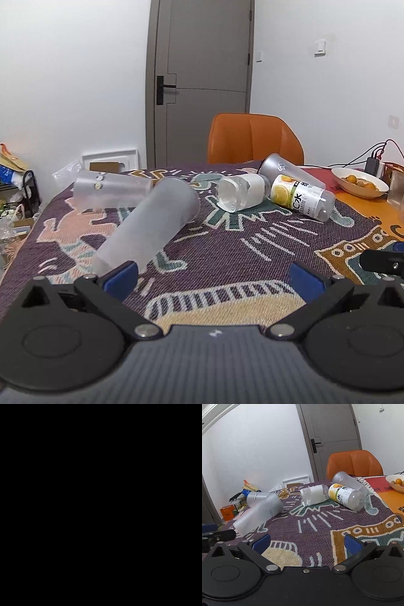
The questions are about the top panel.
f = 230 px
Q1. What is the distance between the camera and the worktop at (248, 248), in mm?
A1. 341mm

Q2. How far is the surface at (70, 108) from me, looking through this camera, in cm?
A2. 145.5cm

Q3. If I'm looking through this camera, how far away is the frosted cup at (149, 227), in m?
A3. 0.300m

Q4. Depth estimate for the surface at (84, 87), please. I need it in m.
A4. 1.427m

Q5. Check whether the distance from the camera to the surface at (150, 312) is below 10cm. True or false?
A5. False

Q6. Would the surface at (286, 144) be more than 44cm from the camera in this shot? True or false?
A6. True

